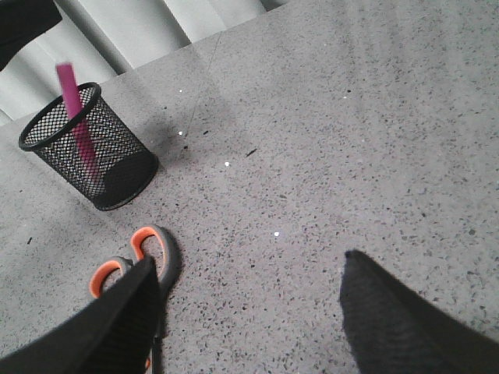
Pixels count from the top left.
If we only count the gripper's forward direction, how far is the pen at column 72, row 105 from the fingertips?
approximately 9.9 in
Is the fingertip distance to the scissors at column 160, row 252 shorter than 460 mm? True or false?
true
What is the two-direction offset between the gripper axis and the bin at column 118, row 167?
5.0 in left, 1.9 in down
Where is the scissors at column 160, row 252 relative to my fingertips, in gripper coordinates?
2.9 in left, 3.7 in down, 6.7 in forward
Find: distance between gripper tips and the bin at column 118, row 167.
approximately 11.4 in
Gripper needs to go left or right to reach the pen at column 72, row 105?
left
